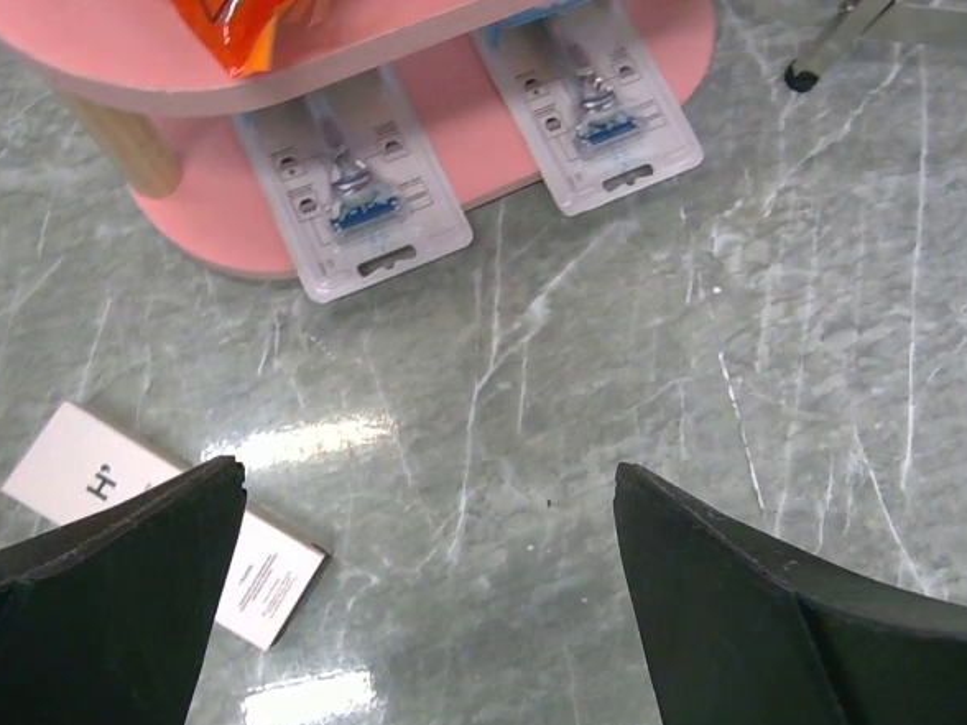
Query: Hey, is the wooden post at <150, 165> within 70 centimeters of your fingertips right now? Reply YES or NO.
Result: YES
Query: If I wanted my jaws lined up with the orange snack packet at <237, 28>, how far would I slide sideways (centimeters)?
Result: left 6.0 centimeters
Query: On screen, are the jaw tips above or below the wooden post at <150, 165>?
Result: below
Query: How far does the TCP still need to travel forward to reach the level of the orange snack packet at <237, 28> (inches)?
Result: around 4.8 inches
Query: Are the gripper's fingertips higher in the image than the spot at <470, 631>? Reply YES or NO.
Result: YES
